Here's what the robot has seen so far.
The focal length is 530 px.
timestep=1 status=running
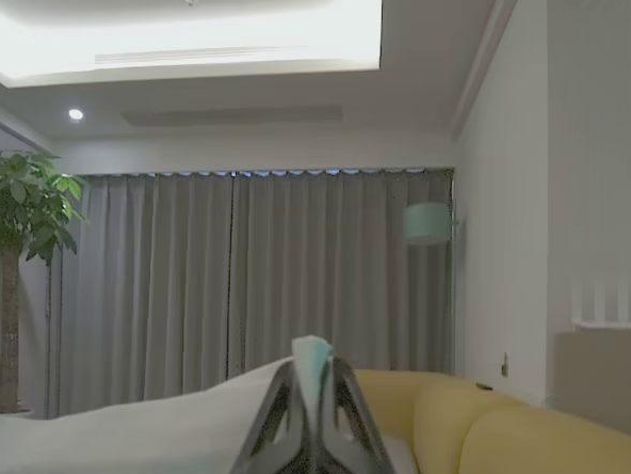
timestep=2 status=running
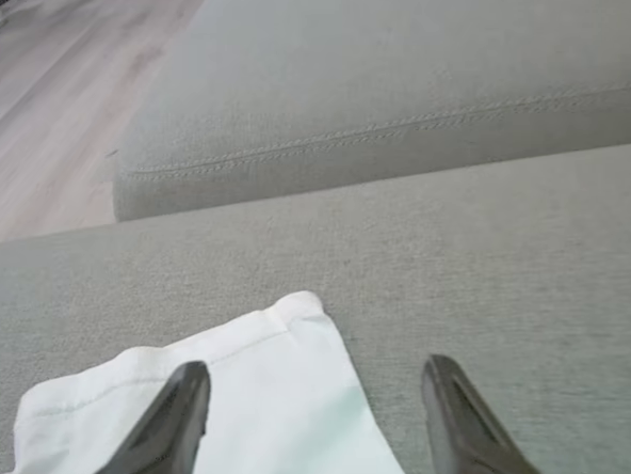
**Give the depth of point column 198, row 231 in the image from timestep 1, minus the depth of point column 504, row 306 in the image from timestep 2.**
12.1 feet.

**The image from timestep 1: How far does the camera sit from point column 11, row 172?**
10.2 feet.

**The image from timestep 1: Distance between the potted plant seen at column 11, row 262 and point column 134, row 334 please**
3.2 feet.

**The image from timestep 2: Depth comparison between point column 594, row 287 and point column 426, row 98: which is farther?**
Point column 426, row 98.

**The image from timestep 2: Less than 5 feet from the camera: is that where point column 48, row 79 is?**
No.

